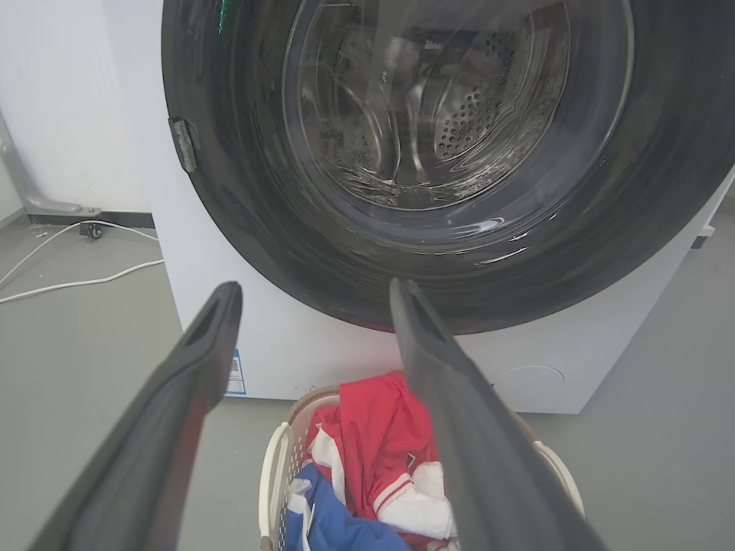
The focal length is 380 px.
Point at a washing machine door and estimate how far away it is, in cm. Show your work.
Location: (229, 198)
Edge pixels: (183, 167), (732, 167)
Apparent size = 732 - 183 = 549 px
True size ≈ 48.7 cm
Distance from the camera = focal length · true size / apparent size = 380 · 48.7 / 549 = 33.7 cm
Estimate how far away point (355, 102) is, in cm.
37.5
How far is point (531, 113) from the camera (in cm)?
37.7
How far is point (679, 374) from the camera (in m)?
0.692
